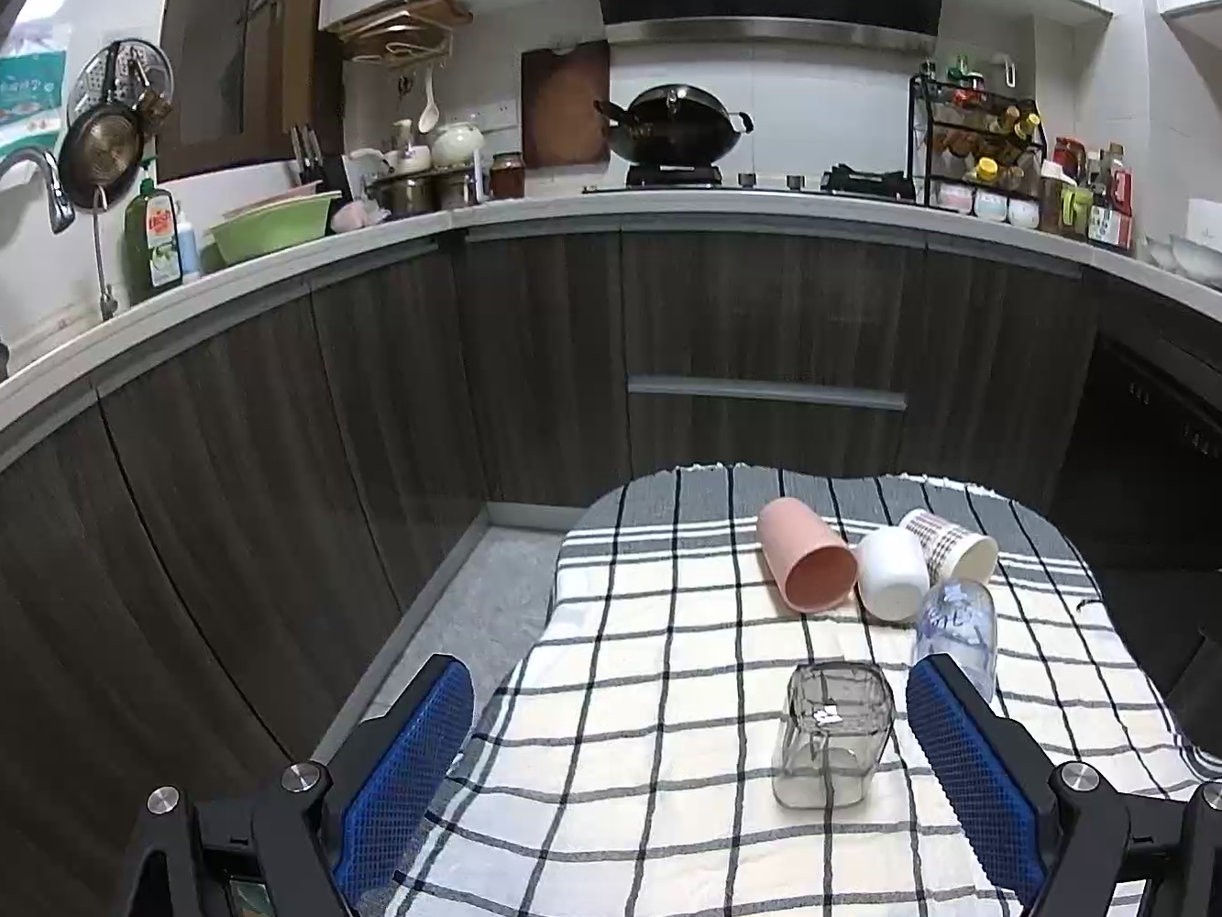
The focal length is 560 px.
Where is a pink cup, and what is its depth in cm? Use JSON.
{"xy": [815, 570], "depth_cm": 52.3}
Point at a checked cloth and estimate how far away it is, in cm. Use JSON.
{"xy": [606, 893], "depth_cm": 28.0}
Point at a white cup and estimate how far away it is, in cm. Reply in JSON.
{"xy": [891, 558], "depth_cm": 48.0}
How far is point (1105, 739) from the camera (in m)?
0.349
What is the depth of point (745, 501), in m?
0.674
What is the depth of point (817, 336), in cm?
108.3
